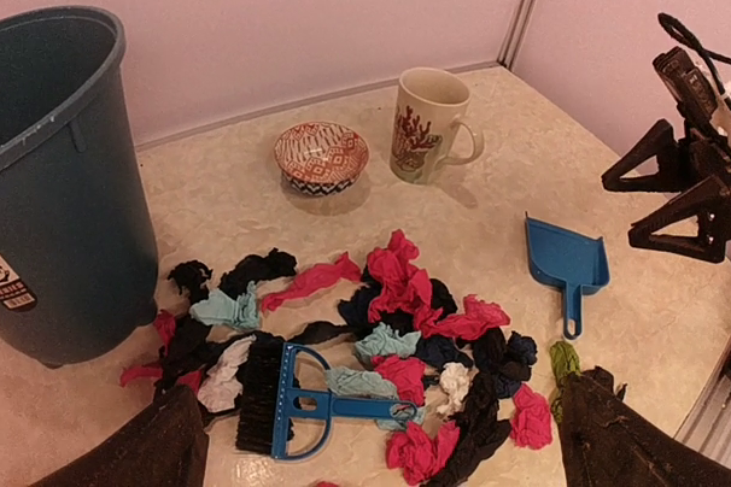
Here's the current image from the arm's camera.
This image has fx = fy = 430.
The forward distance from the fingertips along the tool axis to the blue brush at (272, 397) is 165 mm.
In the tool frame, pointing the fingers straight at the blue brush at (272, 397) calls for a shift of 92 mm to the left and 217 mm down.
